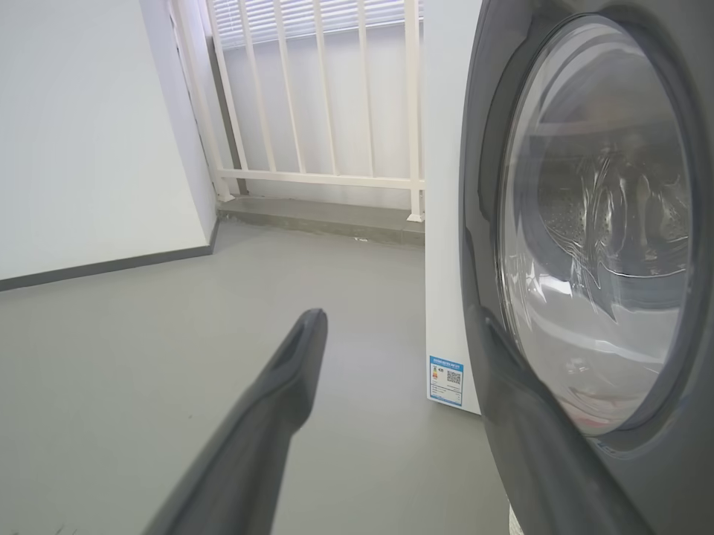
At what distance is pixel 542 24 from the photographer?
0.364m

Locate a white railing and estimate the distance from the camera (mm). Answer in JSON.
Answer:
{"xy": [320, 96], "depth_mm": 1604}

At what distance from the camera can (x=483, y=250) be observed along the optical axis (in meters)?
0.506

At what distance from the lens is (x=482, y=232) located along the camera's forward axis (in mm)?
501

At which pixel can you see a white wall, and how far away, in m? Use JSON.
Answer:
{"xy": [47, 134], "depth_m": 1.461}

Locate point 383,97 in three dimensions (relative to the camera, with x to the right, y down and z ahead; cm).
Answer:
(11.1, -68.6, 148.0)

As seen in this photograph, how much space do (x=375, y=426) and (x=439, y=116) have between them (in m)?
0.591

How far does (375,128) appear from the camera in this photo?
1.558 metres

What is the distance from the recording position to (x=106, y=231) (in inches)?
64.77

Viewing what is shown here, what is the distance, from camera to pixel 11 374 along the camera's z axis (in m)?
1.028

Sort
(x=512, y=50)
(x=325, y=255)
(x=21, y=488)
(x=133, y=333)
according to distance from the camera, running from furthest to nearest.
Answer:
(x=325, y=255) > (x=133, y=333) > (x=21, y=488) > (x=512, y=50)

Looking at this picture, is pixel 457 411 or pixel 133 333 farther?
pixel 133 333

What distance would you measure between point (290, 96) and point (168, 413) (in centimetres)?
136.5

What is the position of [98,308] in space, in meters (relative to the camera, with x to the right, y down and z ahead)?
(-0.901, 0.147, 1.334)

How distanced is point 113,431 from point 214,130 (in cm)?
151.9

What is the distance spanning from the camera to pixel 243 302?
1284mm

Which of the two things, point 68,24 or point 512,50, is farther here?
point 68,24

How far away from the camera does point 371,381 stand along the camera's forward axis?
84.9cm

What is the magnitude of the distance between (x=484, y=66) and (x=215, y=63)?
171.3cm
